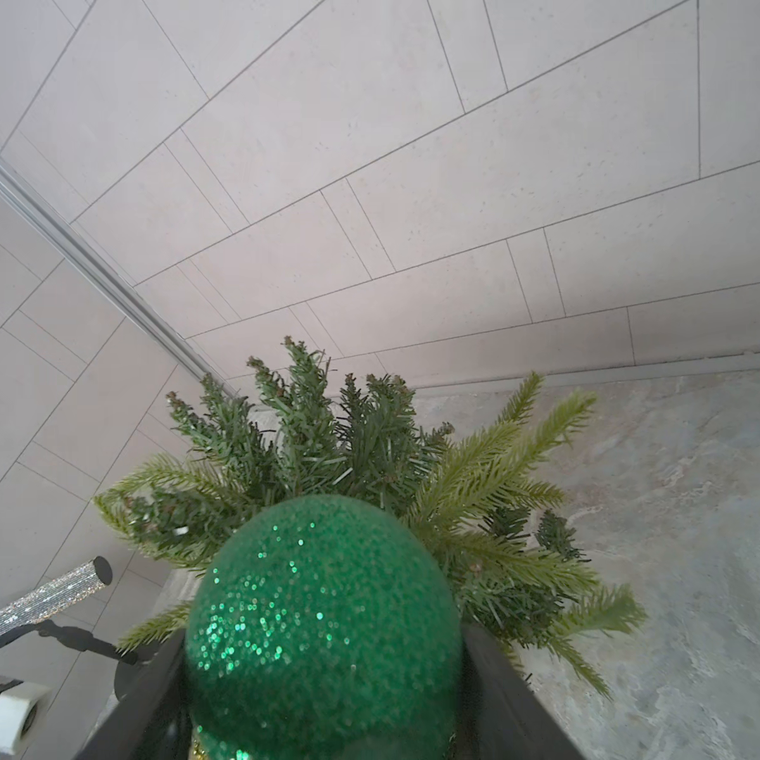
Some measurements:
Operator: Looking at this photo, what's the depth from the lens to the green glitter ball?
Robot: ~0.069 m.
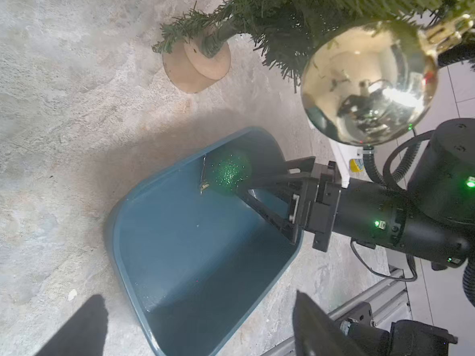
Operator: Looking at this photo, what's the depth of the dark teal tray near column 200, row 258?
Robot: ~0.325 m.
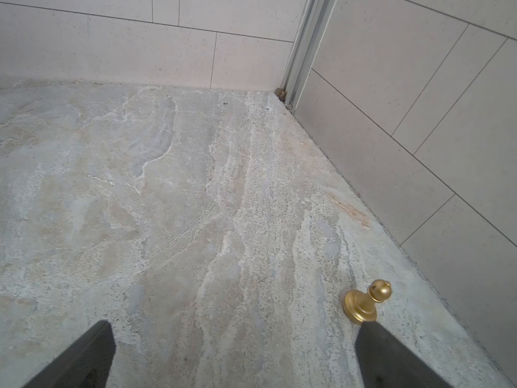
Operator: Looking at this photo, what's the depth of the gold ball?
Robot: ~0.178 m.
